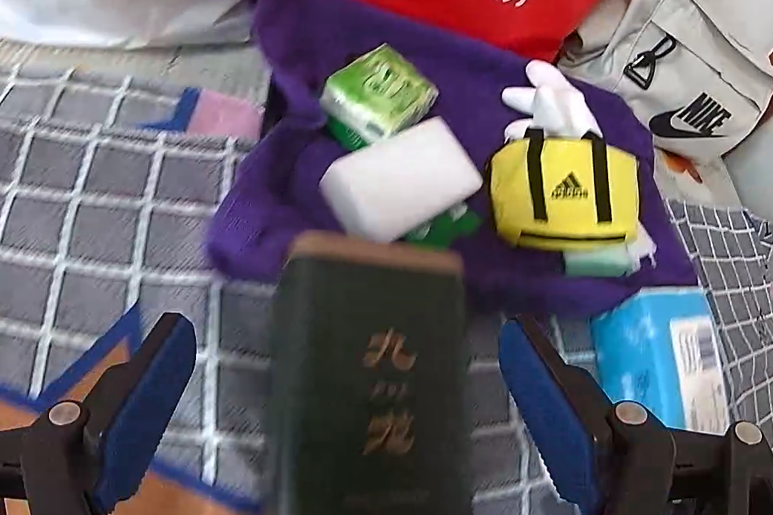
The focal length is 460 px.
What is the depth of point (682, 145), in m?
0.42
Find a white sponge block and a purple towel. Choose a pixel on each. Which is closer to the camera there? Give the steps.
White sponge block: at (390, 187), depth ~ 23.8 cm
Purple towel: at (307, 33), depth ~ 30.8 cm
Depths: 23.8 < 30.8
Closer: white sponge block
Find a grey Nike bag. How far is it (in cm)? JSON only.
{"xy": [650, 46], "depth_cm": 35.3}
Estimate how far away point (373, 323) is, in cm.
17.4
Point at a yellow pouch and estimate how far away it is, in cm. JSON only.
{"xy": [559, 194], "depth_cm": 28.6}
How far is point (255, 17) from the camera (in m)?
0.27
